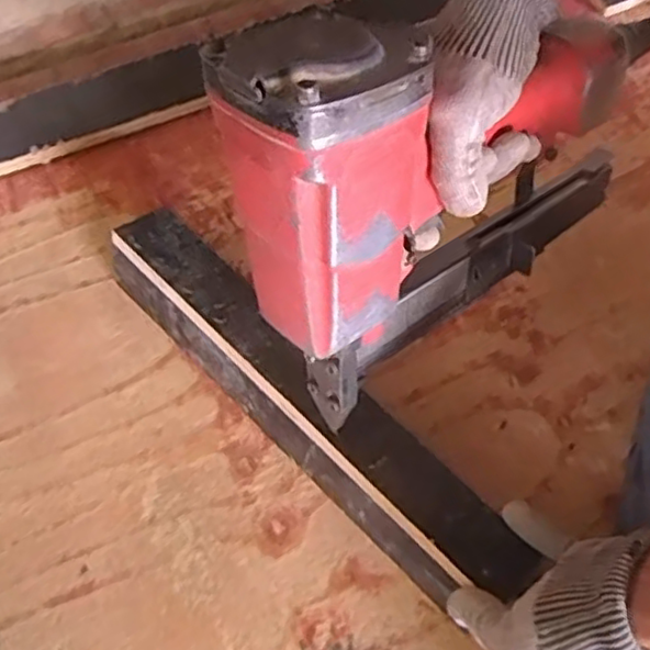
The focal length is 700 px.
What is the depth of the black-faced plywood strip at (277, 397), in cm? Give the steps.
Opposite edges: (130, 222), (507, 599)
Real size ≈ 37.5 cm
Size in pixels = √((507 − 130)² + (599 − 222)²) = 533 px
Distance = focal length × real size ÷ size in pixels = 700 × 37.5 ÷ 533 = 49.2 cm
